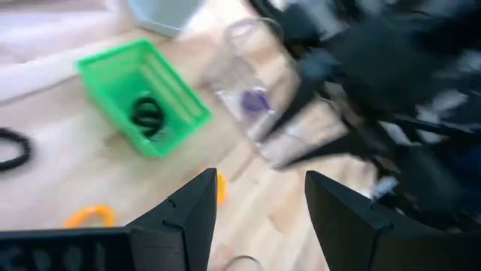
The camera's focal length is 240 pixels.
### Work out how far left or right the orange keychain at (98, 210) is from the claw. Tell me briefly.
Roughly 195 millimetres left for the orange keychain at (98, 210).

### Am I, at my fingertips, closer than 170 millimetres to the green tray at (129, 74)? (Y/N)
N

### What lateral offset do the fingertips have to make up to be aligned with the black spring keychain at (147, 117)? Tell me briefly.
Roughly 158 millimetres left.

